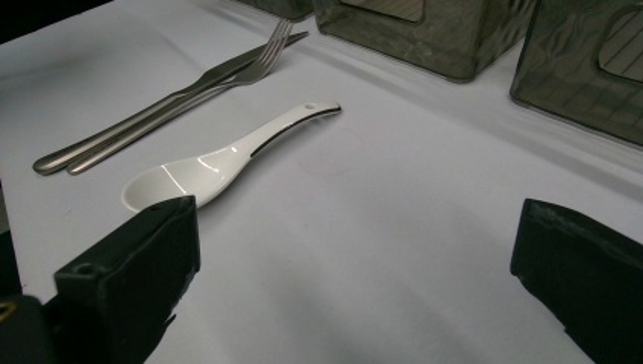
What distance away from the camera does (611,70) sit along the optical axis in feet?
0.48

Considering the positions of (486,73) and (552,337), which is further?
(486,73)

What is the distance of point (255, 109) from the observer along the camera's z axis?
23.3 centimetres

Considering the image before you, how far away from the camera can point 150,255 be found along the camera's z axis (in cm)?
6.3

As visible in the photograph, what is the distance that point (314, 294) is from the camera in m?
0.14

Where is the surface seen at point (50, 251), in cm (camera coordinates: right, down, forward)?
(-15.0, 3.8, 18.2)

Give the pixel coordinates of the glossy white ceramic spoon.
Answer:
(220, 163)

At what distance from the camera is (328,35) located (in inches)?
11.16

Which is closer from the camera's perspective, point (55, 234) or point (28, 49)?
point (55, 234)

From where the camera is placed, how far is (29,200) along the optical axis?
21.3cm

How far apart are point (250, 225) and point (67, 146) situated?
18.1 centimetres

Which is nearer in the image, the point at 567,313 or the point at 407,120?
the point at 567,313

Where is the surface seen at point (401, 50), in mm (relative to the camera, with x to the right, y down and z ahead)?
(56, -92, 231)

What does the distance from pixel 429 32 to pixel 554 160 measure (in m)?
0.10

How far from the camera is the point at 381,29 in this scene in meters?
0.23

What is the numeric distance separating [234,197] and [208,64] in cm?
16.4

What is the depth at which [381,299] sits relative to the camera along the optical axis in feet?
0.44

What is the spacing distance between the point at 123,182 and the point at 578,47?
0.26 m
